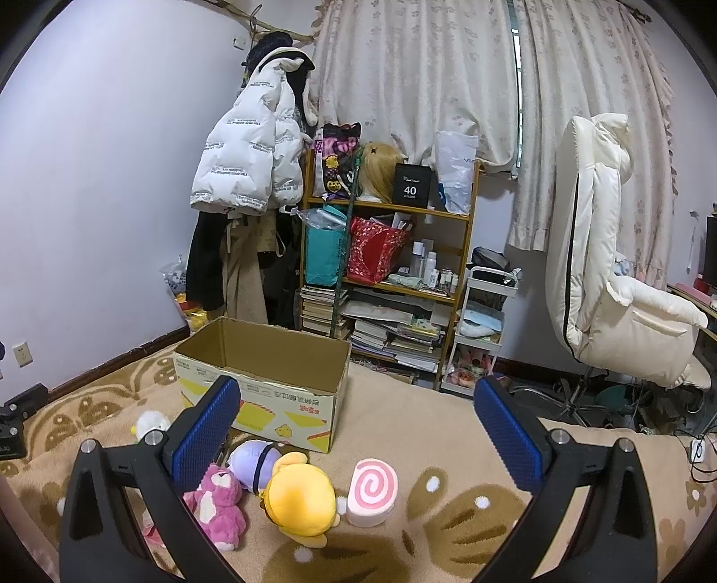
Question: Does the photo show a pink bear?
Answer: yes

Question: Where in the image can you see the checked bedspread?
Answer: can't see any checked bedspread

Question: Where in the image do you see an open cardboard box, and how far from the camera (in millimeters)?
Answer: <269, 386>, 313 mm

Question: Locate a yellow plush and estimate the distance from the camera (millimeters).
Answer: <300, 498>, 229 mm

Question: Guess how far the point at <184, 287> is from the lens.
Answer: 1097 mm

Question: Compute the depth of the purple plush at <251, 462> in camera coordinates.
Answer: 271 mm

